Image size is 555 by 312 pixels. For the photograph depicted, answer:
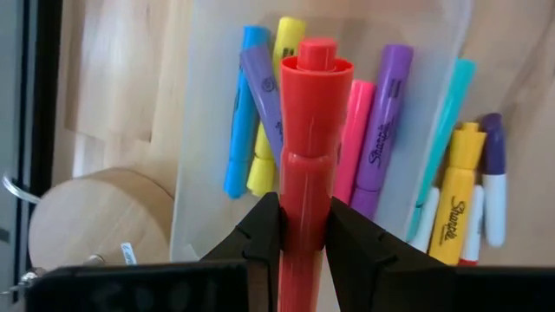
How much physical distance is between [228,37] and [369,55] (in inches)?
4.00

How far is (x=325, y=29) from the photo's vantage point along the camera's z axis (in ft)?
0.628

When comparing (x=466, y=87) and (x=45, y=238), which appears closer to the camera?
(x=466, y=87)

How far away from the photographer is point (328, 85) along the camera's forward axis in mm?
67

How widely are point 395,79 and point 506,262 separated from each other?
14.9cm

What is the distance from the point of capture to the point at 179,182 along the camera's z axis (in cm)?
22.8

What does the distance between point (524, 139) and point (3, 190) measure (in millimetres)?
418

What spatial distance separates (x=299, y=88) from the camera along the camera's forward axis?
69 millimetres

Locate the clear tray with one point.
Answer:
[195, 130]

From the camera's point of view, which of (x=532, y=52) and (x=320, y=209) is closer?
(x=320, y=209)

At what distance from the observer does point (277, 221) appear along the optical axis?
82mm

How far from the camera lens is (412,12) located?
180 mm

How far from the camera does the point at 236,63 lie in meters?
0.208

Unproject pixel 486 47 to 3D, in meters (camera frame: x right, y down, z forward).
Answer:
(0.130, -0.070, 0.175)

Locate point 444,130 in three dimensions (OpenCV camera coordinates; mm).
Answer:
(102, -18, 173)

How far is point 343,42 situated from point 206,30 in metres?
0.101

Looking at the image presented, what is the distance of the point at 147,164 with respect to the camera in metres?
0.236

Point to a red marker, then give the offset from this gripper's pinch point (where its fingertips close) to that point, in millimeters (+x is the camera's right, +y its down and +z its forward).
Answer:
[314, 113], offset (-1, -31, -39)

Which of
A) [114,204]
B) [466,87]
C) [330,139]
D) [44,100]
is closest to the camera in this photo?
[330,139]
